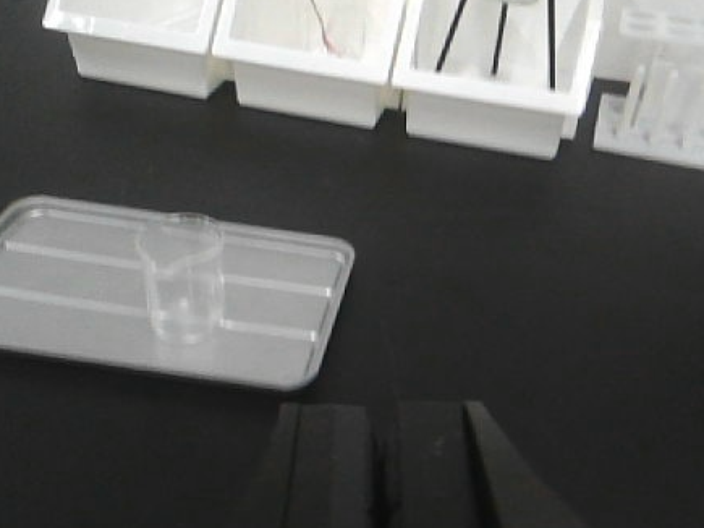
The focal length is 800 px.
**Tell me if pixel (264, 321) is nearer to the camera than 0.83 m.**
yes

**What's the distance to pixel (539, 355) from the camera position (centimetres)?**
around 46.1 cm

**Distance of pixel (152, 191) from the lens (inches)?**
around 23.2 in

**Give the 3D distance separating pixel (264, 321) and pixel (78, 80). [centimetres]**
around 39.4 cm

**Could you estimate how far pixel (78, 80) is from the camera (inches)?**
around 29.2 in

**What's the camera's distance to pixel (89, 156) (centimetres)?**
around 62.7 cm

